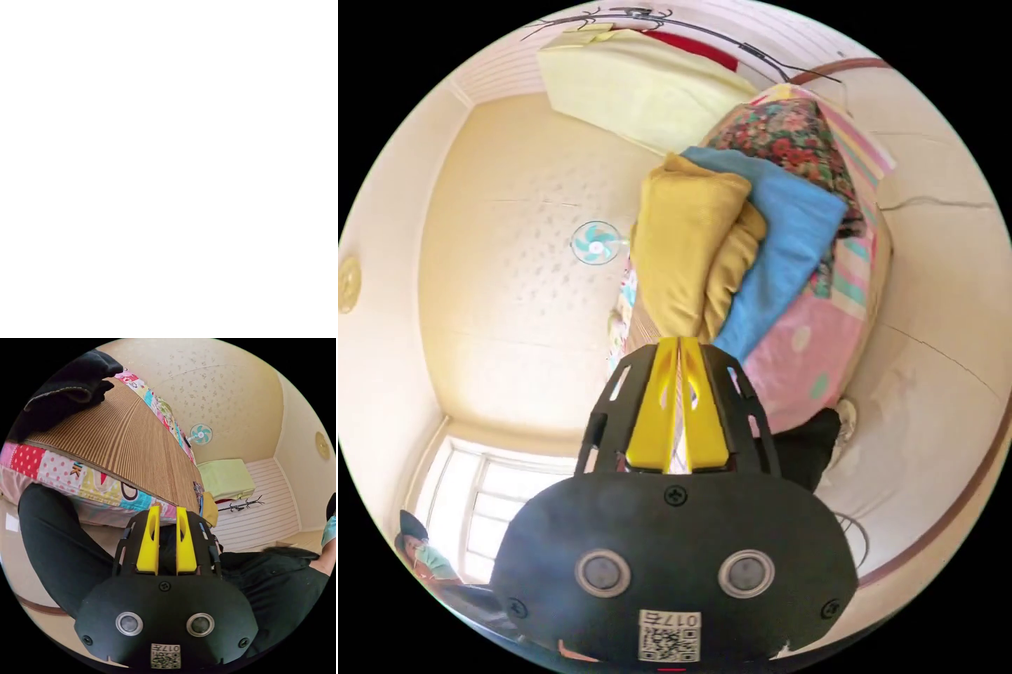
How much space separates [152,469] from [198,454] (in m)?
2.899

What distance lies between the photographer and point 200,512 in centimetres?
129.3

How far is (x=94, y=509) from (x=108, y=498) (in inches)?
3.69

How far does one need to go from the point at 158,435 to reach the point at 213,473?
2.731m

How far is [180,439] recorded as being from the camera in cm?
162.5

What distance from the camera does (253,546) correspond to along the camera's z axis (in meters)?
2.653

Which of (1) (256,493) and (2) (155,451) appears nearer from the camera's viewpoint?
(2) (155,451)

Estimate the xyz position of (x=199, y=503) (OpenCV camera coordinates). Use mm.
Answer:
(411, -93, 1379)

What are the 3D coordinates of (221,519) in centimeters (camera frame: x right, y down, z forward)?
(186.6, 33.9, 331.4)

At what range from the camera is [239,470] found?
8.985 ft

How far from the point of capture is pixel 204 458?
2.991 metres

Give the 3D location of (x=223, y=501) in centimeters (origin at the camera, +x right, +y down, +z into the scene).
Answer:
(191.6, -31.1, 327.2)

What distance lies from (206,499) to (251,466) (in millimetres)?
3392

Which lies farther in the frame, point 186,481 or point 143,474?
point 186,481

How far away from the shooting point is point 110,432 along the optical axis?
0.340 m

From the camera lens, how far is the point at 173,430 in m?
1.373

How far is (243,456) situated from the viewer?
2710 mm

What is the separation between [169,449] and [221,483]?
2.559 metres

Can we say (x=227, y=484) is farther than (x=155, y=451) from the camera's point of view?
Yes

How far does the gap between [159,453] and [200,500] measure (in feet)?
3.087

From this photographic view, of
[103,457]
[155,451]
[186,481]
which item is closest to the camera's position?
[103,457]

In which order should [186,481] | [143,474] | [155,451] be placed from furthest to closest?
[186,481] > [155,451] > [143,474]

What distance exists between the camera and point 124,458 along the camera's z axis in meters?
0.397
